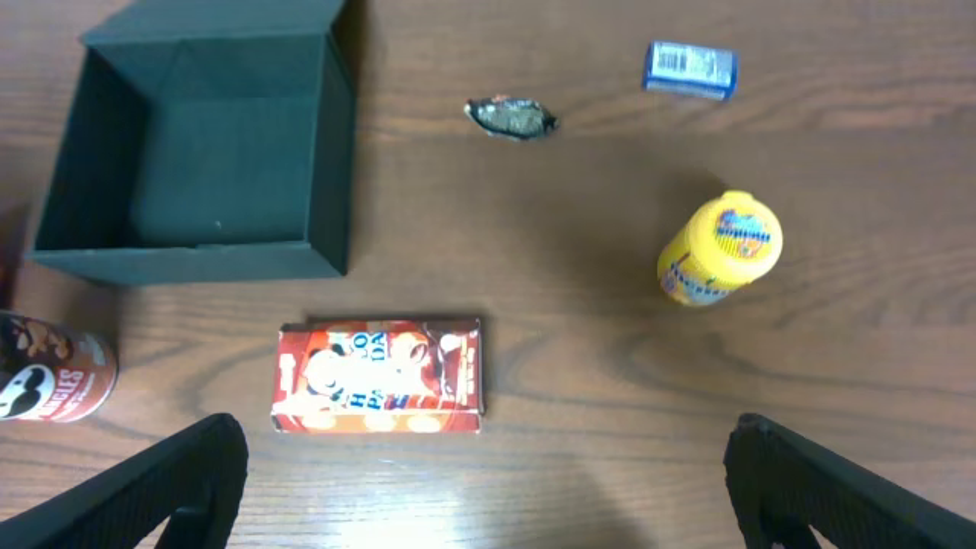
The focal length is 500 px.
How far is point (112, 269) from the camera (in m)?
0.358
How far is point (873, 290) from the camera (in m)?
0.387
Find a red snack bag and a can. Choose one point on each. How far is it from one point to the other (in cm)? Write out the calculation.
Red snack bag: pixel (374, 375), depth ≈ 33.5 cm
Can: pixel (723, 250), depth ≈ 30.6 cm
Difference across the image ≈ 23.8 cm
Depth difference = 33.5 - 30.6 = 2.9 cm
Distance = √(difference across the image² + depth difference²) = √(23.8² + 2.9²) = 24.0 cm
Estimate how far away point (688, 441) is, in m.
0.358
